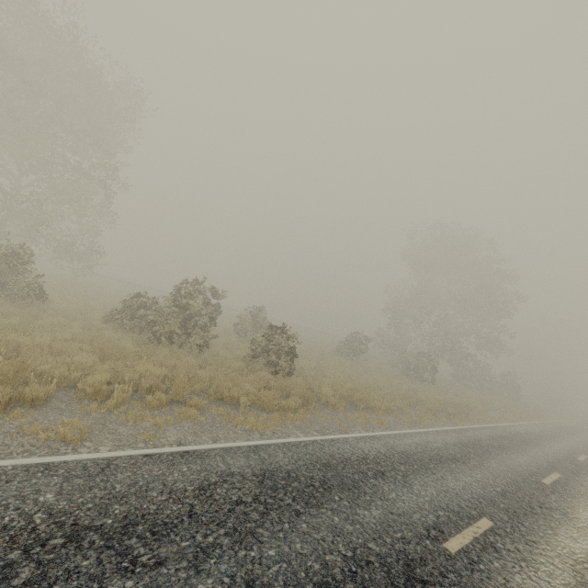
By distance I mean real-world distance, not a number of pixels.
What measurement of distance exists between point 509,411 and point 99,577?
31564 mm

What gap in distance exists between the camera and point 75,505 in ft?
11.7

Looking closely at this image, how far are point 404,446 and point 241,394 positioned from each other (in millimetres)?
5237

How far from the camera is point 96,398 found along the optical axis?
683 cm

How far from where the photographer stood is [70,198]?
2041 centimetres

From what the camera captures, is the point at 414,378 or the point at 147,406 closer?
the point at 147,406

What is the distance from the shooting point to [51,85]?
868 inches

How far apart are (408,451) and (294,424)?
3.41m

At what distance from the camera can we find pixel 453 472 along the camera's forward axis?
7.86 metres

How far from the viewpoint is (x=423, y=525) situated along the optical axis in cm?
512

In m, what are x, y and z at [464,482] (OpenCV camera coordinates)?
(4.29, 4.75, 7.40)

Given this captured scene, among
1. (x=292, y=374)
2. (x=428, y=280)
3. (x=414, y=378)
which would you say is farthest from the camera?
(x=428, y=280)

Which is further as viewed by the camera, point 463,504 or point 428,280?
point 428,280

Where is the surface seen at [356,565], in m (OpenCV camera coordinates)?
(0.81, 3.53, 3.82)

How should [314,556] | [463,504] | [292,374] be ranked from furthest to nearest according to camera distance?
[292,374] > [463,504] > [314,556]

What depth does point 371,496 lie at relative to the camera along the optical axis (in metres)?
5.56

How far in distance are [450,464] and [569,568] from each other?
333 centimetres

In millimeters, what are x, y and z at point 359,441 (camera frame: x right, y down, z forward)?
(1877, 4212, 8398)

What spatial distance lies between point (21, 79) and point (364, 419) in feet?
81.8

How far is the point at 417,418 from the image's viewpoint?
1387 cm

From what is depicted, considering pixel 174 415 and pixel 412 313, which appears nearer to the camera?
pixel 174 415

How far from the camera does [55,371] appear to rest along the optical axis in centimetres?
696
